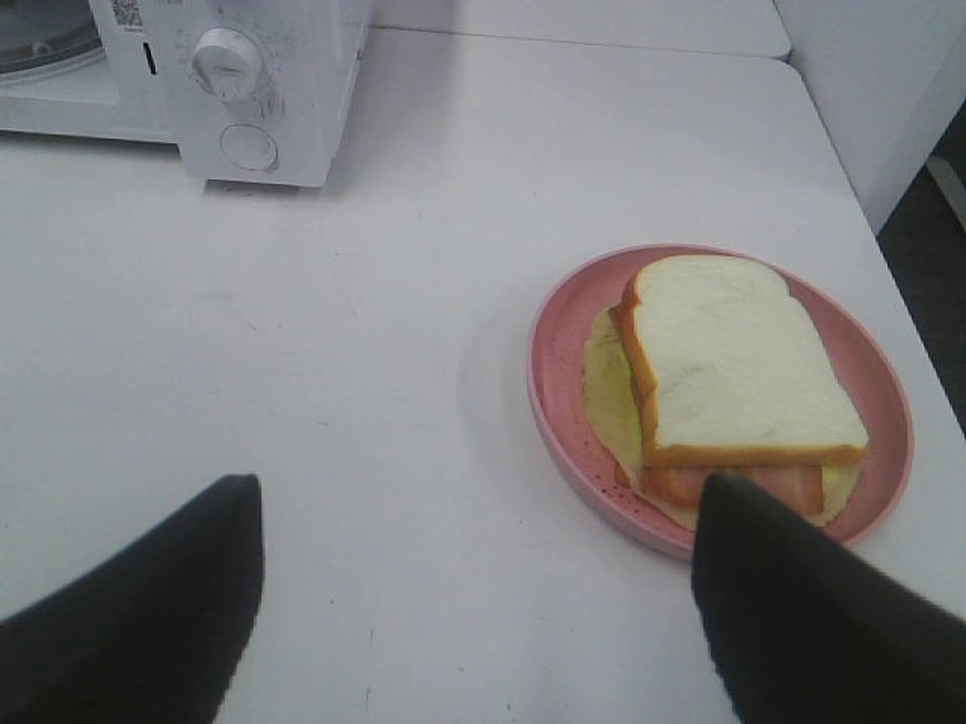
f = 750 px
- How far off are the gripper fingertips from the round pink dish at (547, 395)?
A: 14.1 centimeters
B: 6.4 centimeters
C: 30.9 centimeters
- C
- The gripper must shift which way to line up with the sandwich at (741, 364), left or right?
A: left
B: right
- B
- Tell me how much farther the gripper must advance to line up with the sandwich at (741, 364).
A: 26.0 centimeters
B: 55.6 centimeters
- A
